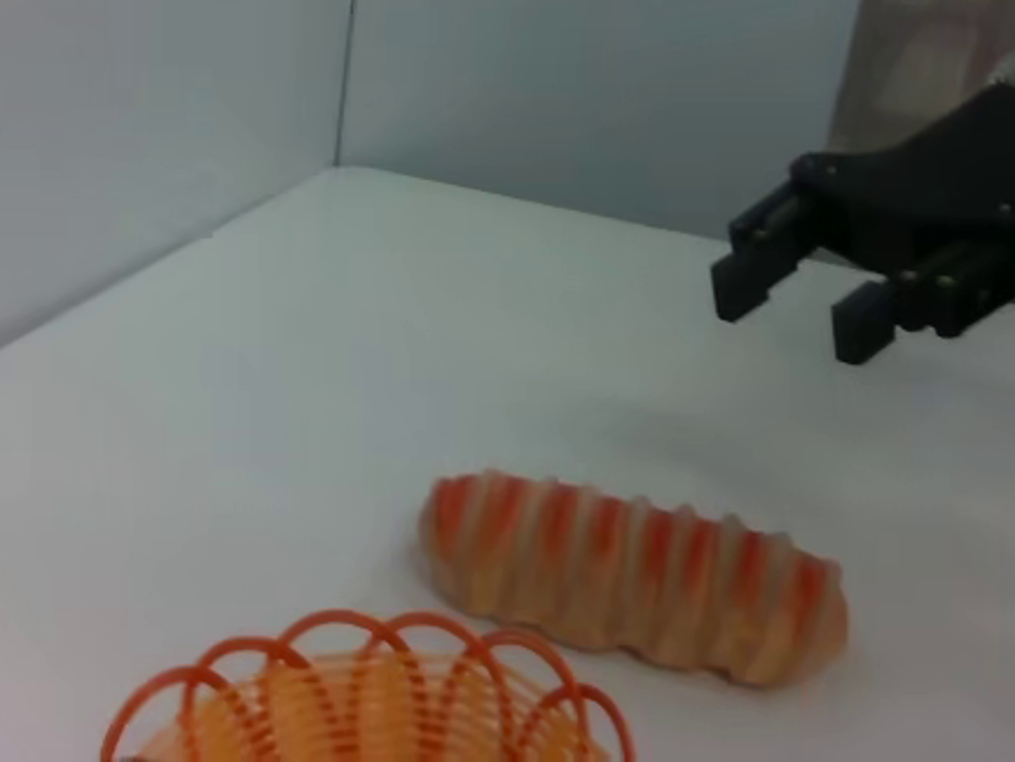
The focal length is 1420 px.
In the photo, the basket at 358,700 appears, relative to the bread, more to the left.
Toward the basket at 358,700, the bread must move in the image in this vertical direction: down.
